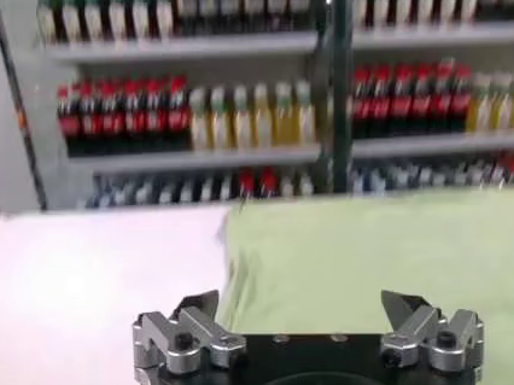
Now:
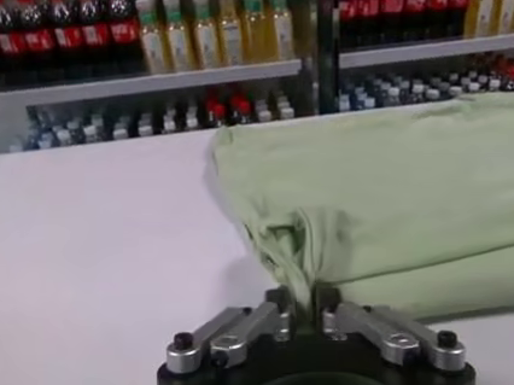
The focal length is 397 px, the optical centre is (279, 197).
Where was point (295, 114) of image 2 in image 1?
[313, 189]
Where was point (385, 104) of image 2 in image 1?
[393, 185]
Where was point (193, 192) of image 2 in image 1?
[208, 242]
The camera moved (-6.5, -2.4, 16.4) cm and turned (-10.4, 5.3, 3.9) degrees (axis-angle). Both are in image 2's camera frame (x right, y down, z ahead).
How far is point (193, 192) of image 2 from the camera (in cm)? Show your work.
Same point in image 1: (208, 242)
Lens distortion: small
Without the rotation = (208, 242) rotated by (10.4, -5.3, -3.9) degrees = (171, 176)
Disparity in x = 171 - 193 = -22 px
Pixels from centre = 171 - 279 = -108 px
Depth = (focal length × move right - pixels from centre × move ahead) / disparity = (397 × (-6.5) - (-108) × 16.4) / (-22) = (-2580.5 - (-1771.2)) / (-22) = -809.3 / (-22) = 36.8 cm
